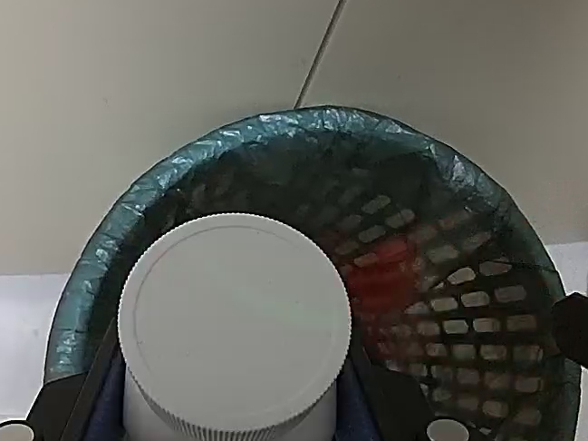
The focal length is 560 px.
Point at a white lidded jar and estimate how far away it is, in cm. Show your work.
Pixel: (234, 330)
Opposite edges: (119, 338), (350, 338)
Apparent span = 350 - 119 = 231 px
Real span ~ 3.4 cm
Distance = focal length * real span / apparent span = 560 * 3.4 / 231 = 8.2 cm
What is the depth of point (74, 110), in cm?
29.3
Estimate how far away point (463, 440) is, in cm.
7.2
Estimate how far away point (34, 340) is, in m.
0.719
